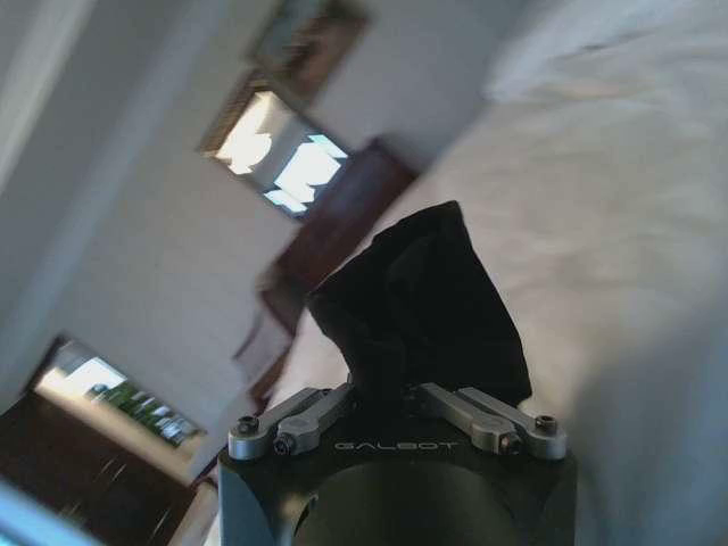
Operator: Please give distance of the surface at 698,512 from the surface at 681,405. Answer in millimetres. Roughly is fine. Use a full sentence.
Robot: The surface at 698,512 and the surface at 681,405 are 52 millimeters apart.
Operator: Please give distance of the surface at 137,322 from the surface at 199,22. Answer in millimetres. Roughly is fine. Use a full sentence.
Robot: The surface at 137,322 and the surface at 199,22 are 2594 millimeters apart.
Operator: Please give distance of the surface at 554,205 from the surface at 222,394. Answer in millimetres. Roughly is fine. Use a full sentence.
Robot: The surface at 554,205 and the surface at 222,394 are 4232 millimeters apart.
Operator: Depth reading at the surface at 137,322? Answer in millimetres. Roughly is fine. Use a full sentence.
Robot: The range from the camera to the surface at 137,322 is 4085 millimeters.
